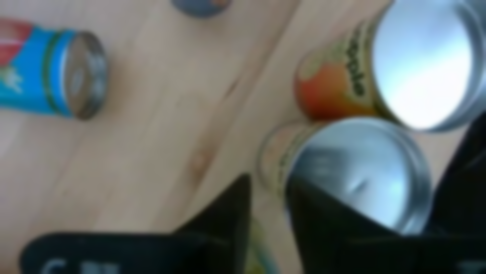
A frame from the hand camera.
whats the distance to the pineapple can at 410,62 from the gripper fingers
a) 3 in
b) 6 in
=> a) 3 in
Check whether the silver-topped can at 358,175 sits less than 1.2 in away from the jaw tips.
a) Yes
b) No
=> b) No
